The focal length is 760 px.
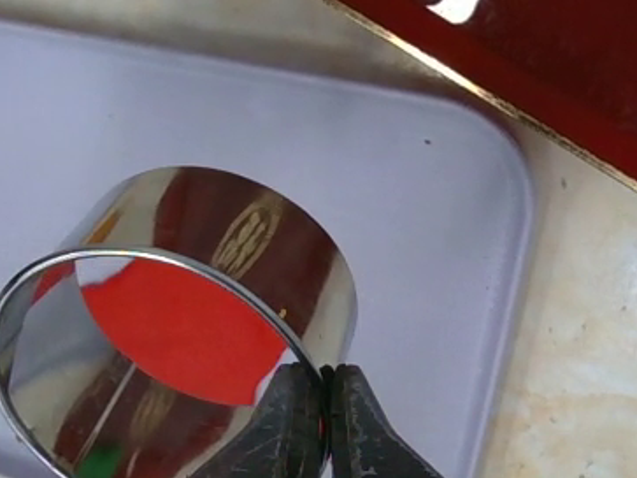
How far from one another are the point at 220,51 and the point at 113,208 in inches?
5.31

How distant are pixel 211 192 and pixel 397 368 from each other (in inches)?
6.28

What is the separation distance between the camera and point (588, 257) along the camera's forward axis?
0.248 metres

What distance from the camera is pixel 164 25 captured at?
0.269 m

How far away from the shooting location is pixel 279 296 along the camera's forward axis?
13.5 cm

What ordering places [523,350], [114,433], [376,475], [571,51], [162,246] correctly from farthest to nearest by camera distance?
[523,350], [571,51], [114,433], [162,246], [376,475]

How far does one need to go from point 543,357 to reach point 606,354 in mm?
22

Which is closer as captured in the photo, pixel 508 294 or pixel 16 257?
pixel 508 294

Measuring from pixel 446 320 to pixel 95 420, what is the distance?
14.2 centimetres

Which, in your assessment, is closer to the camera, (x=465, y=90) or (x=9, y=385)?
(x=9, y=385)

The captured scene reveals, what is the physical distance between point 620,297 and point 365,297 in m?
0.089

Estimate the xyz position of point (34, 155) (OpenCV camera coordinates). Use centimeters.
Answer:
(-11.3, -3.3, 30.7)

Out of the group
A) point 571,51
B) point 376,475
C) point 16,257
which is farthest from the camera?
point 16,257

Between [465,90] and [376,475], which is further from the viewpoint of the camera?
[465,90]

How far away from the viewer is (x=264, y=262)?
0.138 meters

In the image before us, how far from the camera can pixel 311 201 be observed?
27.2cm

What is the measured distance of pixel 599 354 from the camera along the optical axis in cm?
25.9

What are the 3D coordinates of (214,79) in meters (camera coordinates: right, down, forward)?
(-0.036, -0.055, 0.268)

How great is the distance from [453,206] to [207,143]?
92 millimetres

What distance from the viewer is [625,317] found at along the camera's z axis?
251 mm

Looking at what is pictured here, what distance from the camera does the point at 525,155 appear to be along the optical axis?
9.56 inches

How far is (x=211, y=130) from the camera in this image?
0.905 ft

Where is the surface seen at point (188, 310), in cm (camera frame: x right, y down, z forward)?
(-5.2, 2.9, 30.5)
